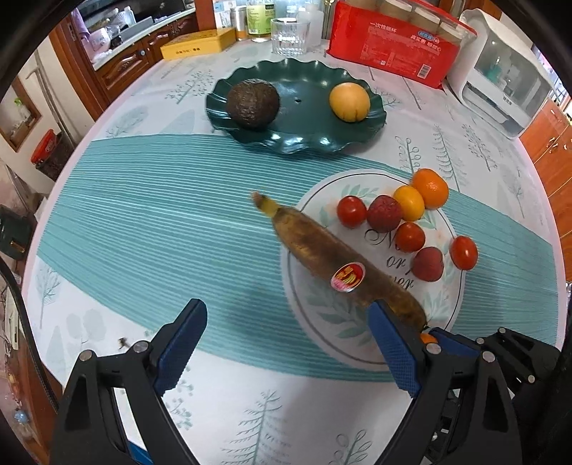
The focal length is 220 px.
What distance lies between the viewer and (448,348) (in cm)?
12.4

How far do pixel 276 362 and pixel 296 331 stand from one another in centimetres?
3.0

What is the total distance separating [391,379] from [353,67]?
516mm

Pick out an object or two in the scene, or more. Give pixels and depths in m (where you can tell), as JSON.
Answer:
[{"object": "green scalloped plate", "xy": [304, 139], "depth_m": 0.227}, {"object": "yellow box", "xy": [196, 44]}, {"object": "brown banana", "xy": [332, 257], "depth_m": 0.153}, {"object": "red package", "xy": [393, 50]}, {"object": "glass", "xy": [289, 35]}, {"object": "white plate", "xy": [321, 332], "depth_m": 0.166}]

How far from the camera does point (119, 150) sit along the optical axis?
0.239 meters

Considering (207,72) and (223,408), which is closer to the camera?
(223,408)

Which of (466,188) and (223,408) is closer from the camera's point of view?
(223,408)

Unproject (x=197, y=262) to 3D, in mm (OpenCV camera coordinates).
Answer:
(-78, 18, 184)

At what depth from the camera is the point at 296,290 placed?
17.8 cm

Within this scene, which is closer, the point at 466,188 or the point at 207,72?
the point at 466,188

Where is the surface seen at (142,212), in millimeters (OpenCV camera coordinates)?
(-153, -32, 200)

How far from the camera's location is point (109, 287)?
0.171 m

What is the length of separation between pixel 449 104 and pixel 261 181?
0.478m

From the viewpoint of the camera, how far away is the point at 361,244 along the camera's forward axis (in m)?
0.193

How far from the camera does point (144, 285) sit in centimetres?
17.4

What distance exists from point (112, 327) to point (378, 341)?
0.230 m

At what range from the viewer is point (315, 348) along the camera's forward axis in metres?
0.161

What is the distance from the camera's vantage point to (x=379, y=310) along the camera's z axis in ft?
0.325
